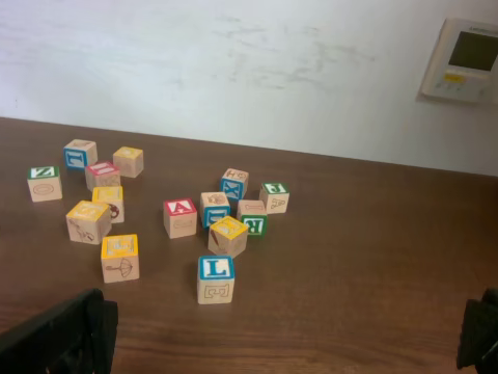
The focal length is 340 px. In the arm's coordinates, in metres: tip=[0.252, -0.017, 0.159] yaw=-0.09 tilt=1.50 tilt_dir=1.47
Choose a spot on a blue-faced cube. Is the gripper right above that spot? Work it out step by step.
Blue-faced cube: at (234, 178)
Where the gripper would land: below the image
Offset right in the image ≈ -0.033 m
Offset up in the image ≈ 0.333 m
Image right, in the arm's axes = (cos(yaw), sin(yaw)) = (cos(-0.09), sin(-0.09)) = (0.996, -0.090)
Image up, in the arm's axes = (-sin(yaw), cos(yaw)) = (0.090, 0.996)
Move = offset right · image right + offset up · image up = -0.033 · (0.996, -0.090) + 0.333 · (0.090, 0.996) = (-0.003, 0.335) m
Target = tip + move = (0.252, -0.017) + (-0.003, 0.335) = (0.249, 0.318) m
Distance to move = √((-0.003)² + 0.335²) = 0.335 m
Lined up (within 0.02 m)? 0.335 ≥ 0.02, so no
